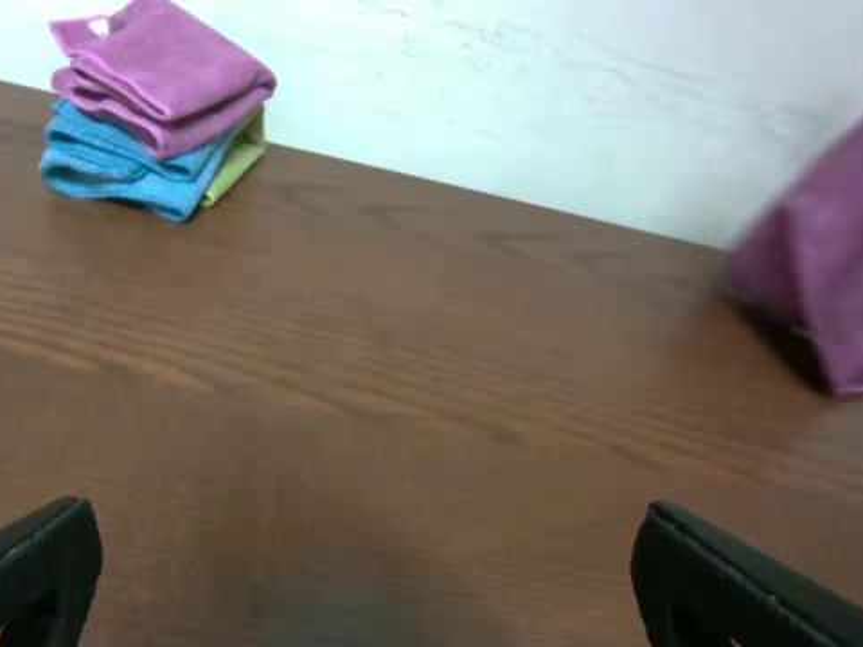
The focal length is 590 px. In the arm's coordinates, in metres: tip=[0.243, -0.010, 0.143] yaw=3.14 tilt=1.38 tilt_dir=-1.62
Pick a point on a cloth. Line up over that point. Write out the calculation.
Cloth: at (160, 78)
Where the gripper would land: below the image
Gap right in the image ~ -0.132 m
Gap up in the image ~ 0.379 m
Image right, in the arm's axes = (cos(yaw), sin(yaw)) = (cos(3.14), sin(3.14)) = (-1.000, 0.002)
Image up, in the arm's axes = (-sin(yaw), cos(yaw)) = (-0.002, -1.000)
Move = gap right * image right + gap up * image up = -0.132 * (-1.000, 0.002) + 0.379 * (-0.002, -1.000) = (0.131, -0.379) m
New position = tip + move = (0.243, -0.010) + (0.131, -0.379) = (0.374, -0.389) m
Length of the move = sqrt(0.131**2 + (-0.379)**2) = 0.401 m
Lined up to begin with (within 0.02 m)? 0.401 >= 0.02, so no
